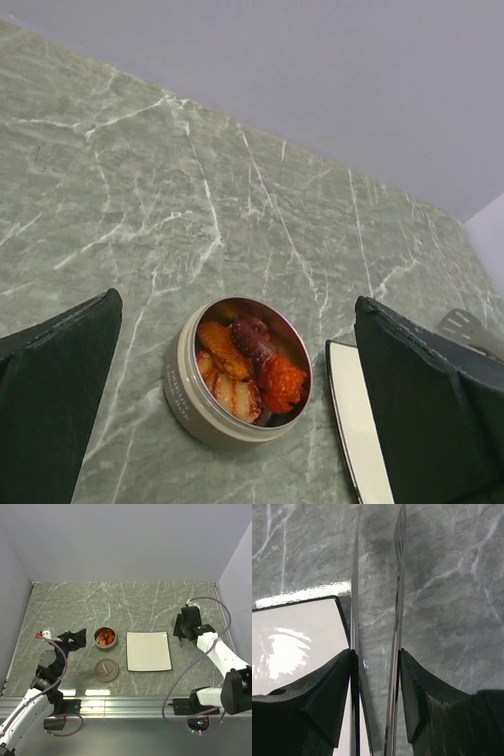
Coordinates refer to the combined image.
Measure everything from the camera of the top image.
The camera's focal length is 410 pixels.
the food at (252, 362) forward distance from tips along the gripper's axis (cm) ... 5.7
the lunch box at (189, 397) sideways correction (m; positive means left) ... +0.038
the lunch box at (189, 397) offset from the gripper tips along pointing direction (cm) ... 2.3
